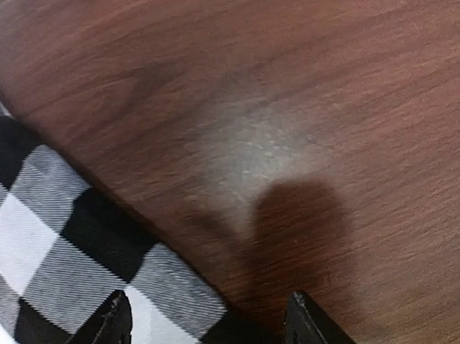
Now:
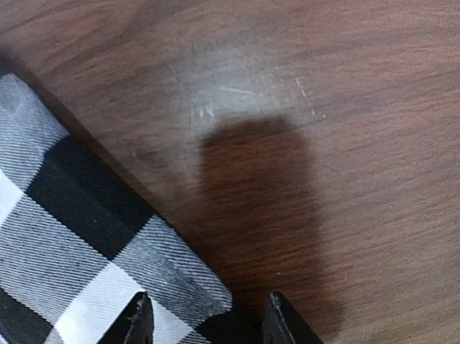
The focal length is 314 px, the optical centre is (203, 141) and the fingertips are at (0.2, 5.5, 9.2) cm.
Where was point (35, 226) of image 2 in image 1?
[68, 261]
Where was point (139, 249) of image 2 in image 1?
[149, 271]
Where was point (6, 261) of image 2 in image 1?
[45, 291]
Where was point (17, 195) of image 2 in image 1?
[53, 237]
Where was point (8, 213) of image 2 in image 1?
[46, 252]
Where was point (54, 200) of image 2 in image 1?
[83, 238]
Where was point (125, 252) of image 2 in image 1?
[139, 275]
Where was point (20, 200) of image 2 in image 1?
[56, 241]
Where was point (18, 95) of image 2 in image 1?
[50, 160]
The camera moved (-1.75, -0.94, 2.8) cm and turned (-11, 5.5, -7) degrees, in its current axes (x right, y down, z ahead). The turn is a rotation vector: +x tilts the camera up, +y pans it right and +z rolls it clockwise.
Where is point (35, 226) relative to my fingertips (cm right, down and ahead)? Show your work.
Same point in image 1: (68, 261)
Lens distortion: too large to triangulate
Estimated depth: about 9.9 cm
Right of the camera: about -6.0 cm
Down from the camera: about 3.0 cm
From the fingertips = (right, down, depth) - fingertips = (-6.0, 3.0, 9.9) - (0.2, 5.5, 9.2) = (-6.2, -2.5, 0.7) cm
Would the fingertips close on that exact spot? no
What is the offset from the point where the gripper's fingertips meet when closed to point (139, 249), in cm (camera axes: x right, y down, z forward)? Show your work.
Same point in image 1: (149, 271)
Lens distortion: too large to triangulate
Estimated depth: about 9.5 cm
Right of the camera: about -2.1 cm
Down from the camera: about 3.4 cm
From the fingertips = (right, down, depth) - fingertips = (-2.1, 3.4, 9.5) - (0.2, 5.5, 9.2) = (-2.3, -2.1, 0.3) cm
Would the fingertips close on that exact spot? maybe
